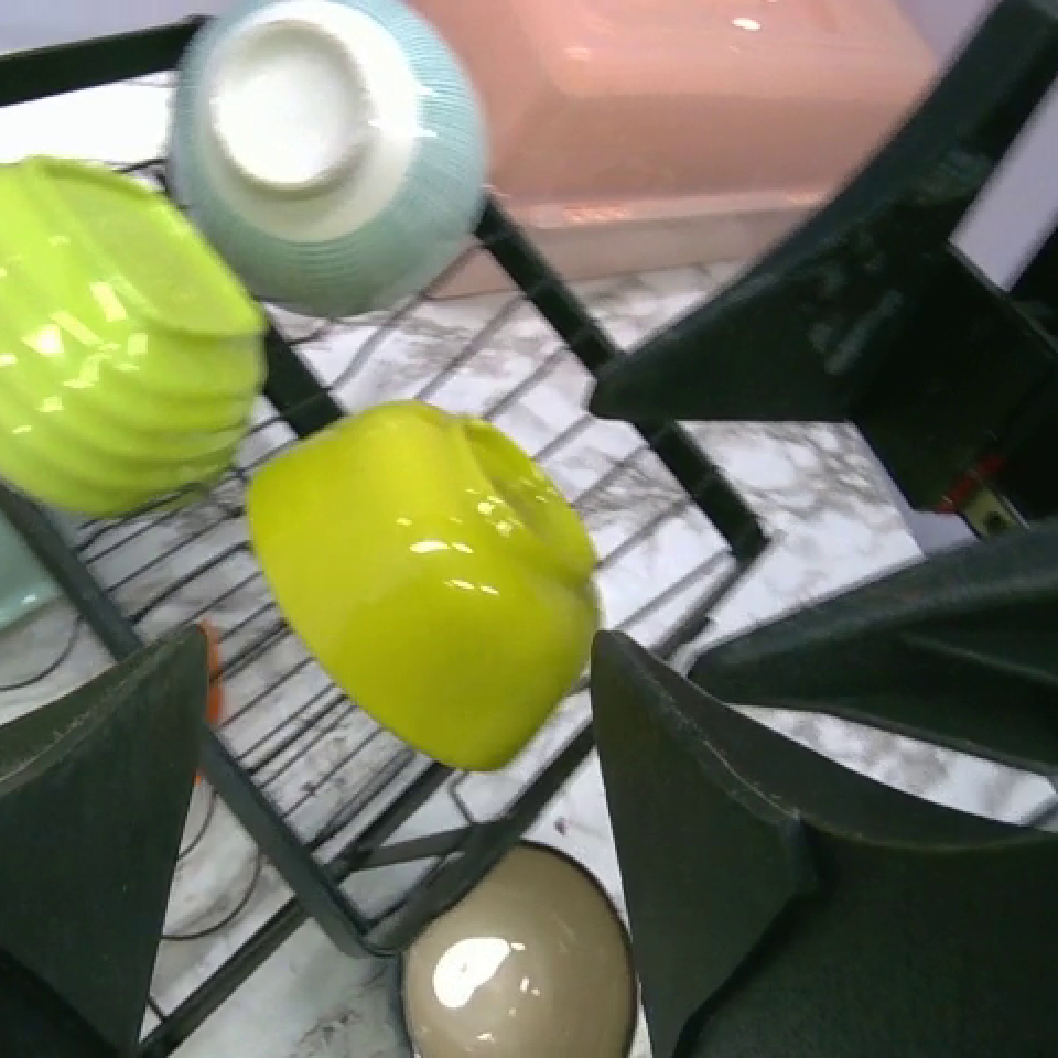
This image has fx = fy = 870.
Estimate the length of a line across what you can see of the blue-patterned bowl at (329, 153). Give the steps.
True size ≈ 10.2 cm
Edge pixels: (170, 158), (486, 158)
Apparent size = 486 − 170 = 316 px
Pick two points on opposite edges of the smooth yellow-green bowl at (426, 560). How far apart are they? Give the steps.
True size ≈ 9.4 cm
Edge pixels: (312, 438), (556, 705)
Apparent size = √((556 − 312)² + (705 − 438)²) = 362 px
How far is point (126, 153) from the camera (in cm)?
57.4
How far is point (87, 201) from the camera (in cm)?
20.9
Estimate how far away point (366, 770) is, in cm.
47.0
